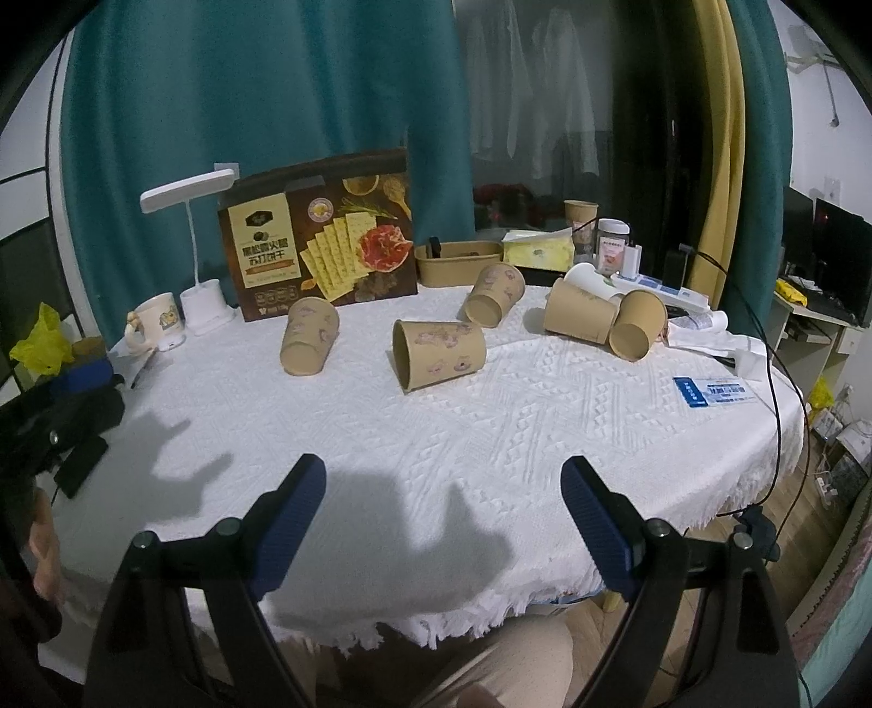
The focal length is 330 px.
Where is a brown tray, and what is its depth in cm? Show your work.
Location: (461, 261)
Edges: (417, 266), (500, 260)
Size in pixels = √((500 - 417)² + (266 - 260)²) = 83 px
Actual size ≈ 14.8 cm
Distance from the camera = focal length · actual size / size in pixels = 330 · 14.8 / 83 = 58.8 cm
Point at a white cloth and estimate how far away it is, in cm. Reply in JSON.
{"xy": [443, 527], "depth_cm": 21.5}
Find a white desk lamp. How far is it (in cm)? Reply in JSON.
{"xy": [207, 311], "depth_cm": 52.9}
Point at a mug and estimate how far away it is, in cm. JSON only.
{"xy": [156, 318], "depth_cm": 45.9}
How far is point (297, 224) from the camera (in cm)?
46.9
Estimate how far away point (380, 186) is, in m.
0.466
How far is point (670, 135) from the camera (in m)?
0.679
